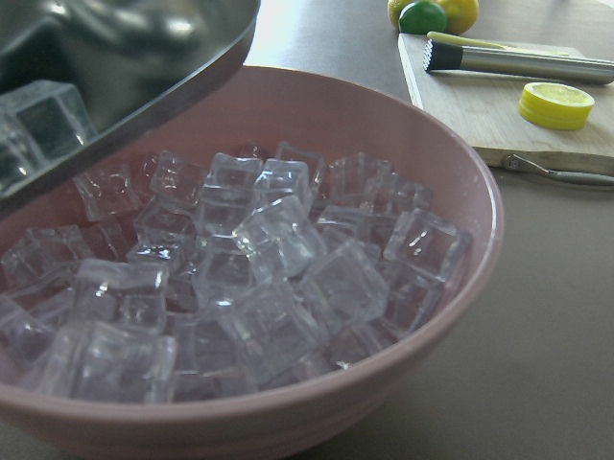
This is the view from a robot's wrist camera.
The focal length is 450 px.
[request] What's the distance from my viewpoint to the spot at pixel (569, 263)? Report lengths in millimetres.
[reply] 275 millimetres.
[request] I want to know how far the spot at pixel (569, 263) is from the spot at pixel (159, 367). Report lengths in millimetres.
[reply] 256 millimetres.
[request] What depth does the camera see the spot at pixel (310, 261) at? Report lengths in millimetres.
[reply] 153 millimetres.
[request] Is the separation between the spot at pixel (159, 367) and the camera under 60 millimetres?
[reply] Nope.
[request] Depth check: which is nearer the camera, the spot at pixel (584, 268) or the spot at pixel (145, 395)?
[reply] The spot at pixel (145, 395).
